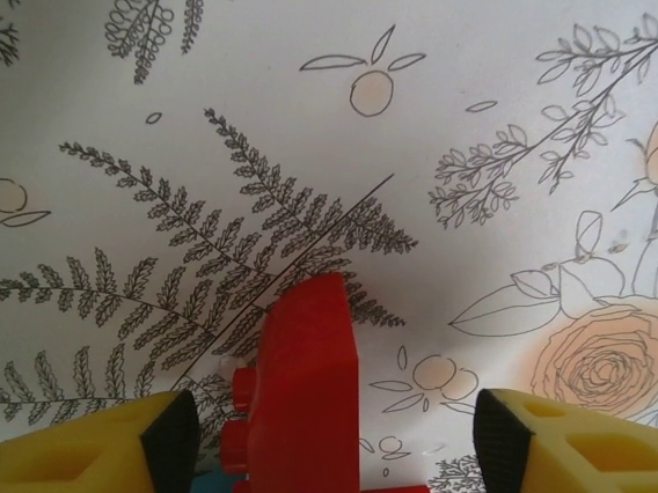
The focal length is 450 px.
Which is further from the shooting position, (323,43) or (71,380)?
(71,380)

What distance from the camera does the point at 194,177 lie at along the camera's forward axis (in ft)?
0.289

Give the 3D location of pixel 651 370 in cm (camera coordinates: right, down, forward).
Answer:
(8.2, 3.2, 11.4)

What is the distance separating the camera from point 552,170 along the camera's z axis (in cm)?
9.2

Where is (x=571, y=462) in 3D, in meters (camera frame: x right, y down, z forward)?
(0.033, 0.030, 0.061)

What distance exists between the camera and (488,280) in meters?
0.101

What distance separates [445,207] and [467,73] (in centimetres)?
2.6

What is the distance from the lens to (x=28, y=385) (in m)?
0.104

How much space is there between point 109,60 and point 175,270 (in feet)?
0.137

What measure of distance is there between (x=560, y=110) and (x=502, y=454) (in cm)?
6.6

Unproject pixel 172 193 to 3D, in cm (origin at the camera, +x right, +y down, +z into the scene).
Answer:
(-3.1, -1.0, 8.9)

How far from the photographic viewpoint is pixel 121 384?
10.5 cm

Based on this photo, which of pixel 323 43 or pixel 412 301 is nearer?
pixel 323 43

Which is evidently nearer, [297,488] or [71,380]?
[297,488]

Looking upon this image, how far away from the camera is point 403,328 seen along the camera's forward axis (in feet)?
0.342

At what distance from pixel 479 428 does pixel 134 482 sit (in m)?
0.064

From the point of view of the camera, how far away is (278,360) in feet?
0.257

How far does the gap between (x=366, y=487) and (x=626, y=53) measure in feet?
0.390

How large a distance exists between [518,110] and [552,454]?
61 millimetres

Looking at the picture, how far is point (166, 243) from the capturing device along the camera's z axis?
9.3 centimetres

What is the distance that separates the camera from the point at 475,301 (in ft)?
0.337
